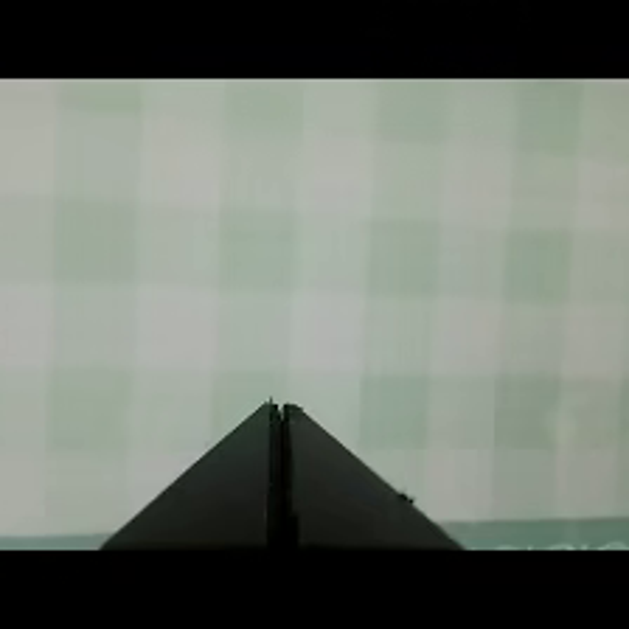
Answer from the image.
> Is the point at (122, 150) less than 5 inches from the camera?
no
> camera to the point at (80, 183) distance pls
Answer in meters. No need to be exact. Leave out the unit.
0.32
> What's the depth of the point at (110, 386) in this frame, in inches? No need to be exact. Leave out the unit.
13
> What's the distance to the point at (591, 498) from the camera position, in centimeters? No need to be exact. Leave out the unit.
38
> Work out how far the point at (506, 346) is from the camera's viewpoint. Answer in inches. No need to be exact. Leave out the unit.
14
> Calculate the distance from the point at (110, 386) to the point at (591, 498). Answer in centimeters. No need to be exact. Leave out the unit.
27
